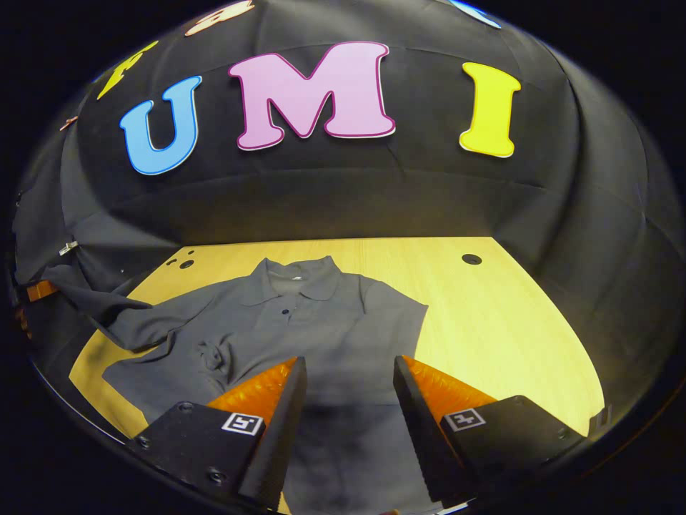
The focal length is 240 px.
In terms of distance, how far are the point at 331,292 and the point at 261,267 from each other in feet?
0.624

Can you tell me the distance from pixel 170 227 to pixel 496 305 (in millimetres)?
947

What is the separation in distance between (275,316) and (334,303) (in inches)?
4.57

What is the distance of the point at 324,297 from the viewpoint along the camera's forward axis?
441 mm

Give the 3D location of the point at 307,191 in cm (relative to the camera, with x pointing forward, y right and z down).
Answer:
(53.9, -8.7, -18.5)

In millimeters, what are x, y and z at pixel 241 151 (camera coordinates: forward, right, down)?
(446, -236, -284)

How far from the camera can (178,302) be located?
0.415m

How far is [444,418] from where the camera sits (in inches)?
2.36

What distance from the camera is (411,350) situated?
0.299 metres

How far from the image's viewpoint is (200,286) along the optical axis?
505mm

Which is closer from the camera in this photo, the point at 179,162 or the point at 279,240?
the point at 179,162

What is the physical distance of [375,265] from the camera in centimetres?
54.3

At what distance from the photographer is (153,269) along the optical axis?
0.599 m

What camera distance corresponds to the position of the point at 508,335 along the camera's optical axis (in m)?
0.299

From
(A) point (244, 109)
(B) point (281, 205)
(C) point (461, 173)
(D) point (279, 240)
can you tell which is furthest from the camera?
(D) point (279, 240)

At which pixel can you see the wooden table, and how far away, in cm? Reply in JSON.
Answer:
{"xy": [511, 322], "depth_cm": 32.0}

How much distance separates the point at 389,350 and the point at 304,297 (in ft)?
0.710

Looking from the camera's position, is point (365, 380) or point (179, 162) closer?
point (365, 380)
